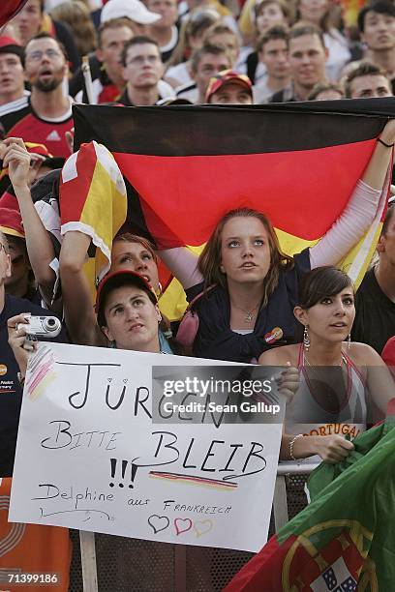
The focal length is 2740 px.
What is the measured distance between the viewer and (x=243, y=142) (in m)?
12.7

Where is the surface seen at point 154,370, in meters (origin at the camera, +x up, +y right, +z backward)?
(-0.28, -0.16, -10.30)

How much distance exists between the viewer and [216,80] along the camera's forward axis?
17.4 meters

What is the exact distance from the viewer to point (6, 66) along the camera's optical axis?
20.6m

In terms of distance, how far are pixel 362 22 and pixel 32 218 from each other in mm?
13628

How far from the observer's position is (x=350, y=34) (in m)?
28.5

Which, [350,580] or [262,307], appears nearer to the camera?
[350,580]

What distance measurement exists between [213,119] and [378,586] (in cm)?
342

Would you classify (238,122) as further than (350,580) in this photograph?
Yes

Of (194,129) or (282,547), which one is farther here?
(194,129)

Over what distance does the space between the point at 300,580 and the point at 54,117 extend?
32.3ft

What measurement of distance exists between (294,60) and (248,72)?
332cm

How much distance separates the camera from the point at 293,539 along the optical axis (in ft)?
32.0

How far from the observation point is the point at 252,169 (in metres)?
12.6

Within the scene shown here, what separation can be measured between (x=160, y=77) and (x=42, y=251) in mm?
9173

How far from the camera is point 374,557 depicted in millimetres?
9883

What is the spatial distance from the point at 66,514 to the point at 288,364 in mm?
1344

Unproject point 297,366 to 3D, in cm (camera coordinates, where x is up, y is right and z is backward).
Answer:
(-28, 41, -1111)

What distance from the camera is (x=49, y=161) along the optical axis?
14.6 m

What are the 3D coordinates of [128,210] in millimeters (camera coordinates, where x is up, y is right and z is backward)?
(389, -315, -12453)

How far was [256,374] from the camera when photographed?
10.4 m
